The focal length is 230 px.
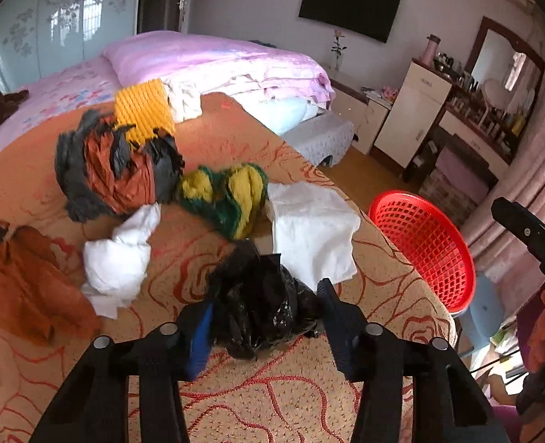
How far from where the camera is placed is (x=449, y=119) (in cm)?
95.3

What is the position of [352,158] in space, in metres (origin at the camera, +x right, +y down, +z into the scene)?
(0.524, -0.413, 1.430)

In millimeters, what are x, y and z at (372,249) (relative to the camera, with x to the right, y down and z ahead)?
(81, 22, 176)

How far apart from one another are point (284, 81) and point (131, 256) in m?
0.851

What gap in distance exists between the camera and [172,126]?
198 millimetres

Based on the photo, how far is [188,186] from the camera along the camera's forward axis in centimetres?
14.1

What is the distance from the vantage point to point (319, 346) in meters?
0.120

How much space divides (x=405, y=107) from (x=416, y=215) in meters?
1.202

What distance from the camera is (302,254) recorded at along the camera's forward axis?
0.135 metres

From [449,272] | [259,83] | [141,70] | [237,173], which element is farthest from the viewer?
[259,83]

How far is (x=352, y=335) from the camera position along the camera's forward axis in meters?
0.074

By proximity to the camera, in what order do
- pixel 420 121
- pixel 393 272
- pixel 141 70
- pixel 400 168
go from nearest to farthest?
pixel 393 272 < pixel 141 70 < pixel 420 121 < pixel 400 168

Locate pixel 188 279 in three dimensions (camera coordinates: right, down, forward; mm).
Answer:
(-50, 35, 130)

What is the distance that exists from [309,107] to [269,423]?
1.072m

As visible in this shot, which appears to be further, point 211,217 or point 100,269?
point 211,217

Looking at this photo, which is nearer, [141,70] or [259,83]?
[141,70]

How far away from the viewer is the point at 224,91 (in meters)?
0.622

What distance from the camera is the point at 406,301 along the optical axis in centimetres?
15.0

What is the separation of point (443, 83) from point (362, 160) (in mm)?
780

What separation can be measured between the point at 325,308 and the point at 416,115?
4.904 feet

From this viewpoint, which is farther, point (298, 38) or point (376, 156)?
point (298, 38)

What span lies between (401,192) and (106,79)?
117.7 centimetres

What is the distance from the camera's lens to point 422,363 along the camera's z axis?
2.25 inches
